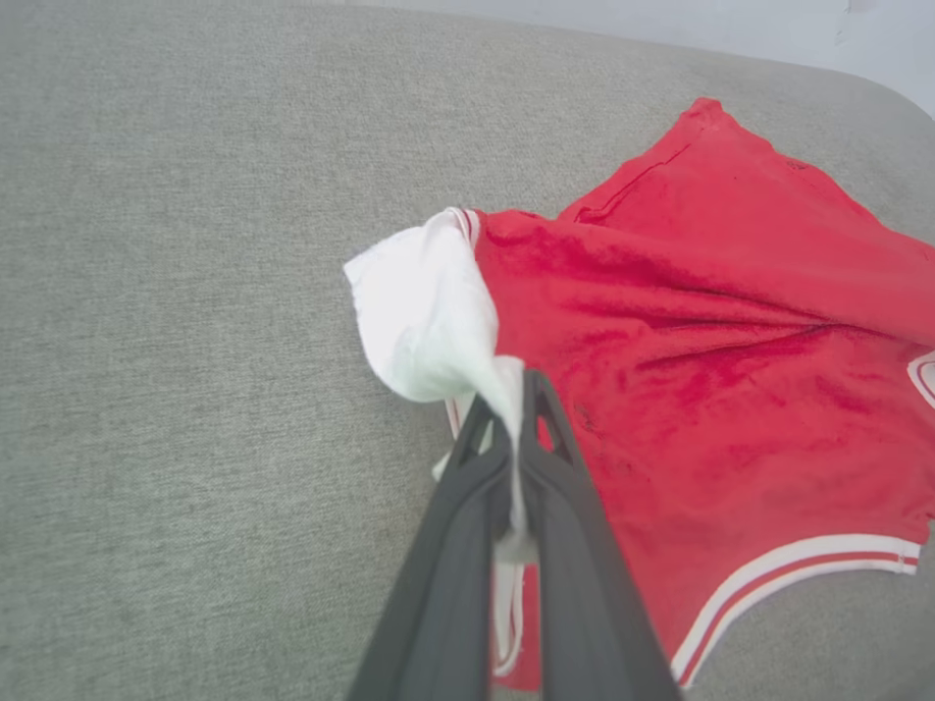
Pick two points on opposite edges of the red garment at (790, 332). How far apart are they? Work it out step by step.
Actual size ≈ 28.6 cm
Edges: (676, 125), (916, 559)
Size in pixels = sqrt((916 - 676)^2 + (559 - 125)^2) = 496 px
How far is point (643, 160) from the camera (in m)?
0.31
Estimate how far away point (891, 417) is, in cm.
25.8
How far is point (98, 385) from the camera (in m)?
0.17
